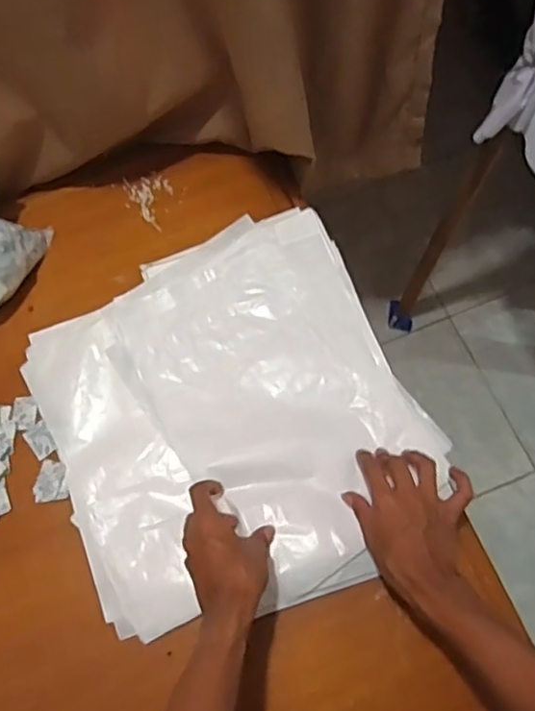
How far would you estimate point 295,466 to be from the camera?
69.7 centimetres

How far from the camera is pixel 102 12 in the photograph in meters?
0.58

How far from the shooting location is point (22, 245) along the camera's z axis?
0.76 meters

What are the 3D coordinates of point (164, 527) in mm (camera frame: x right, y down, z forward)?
(-115, 189, 699)

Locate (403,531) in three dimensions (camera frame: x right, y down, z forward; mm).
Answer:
(125, 163, 598)

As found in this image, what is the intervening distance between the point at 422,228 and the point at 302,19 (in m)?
1.17

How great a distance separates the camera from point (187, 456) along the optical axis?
2.302 feet

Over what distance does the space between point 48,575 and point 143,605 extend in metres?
0.11

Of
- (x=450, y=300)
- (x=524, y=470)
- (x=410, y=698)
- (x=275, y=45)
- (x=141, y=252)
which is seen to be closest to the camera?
(x=275, y=45)

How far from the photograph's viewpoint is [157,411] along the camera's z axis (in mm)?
716

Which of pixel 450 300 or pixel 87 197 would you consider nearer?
pixel 87 197

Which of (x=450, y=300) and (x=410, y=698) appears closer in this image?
(x=410, y=698)

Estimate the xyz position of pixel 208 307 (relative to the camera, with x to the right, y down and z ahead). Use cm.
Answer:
(-7.1, -5.7, 75.4)

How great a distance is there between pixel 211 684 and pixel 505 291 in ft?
4.51

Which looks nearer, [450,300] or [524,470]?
[524,470]

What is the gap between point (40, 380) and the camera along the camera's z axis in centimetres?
75.1

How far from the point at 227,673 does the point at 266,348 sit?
0.36 meters

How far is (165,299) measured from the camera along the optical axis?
0.74 metres

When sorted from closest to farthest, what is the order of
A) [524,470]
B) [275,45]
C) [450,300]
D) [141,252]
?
[275,45]
[141,252]
[524,470]
[450,300]

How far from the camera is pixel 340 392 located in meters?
0.72

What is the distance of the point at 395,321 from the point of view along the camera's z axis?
61.82 inches

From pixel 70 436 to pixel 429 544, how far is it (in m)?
0.40

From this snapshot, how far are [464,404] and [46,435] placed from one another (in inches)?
40.71
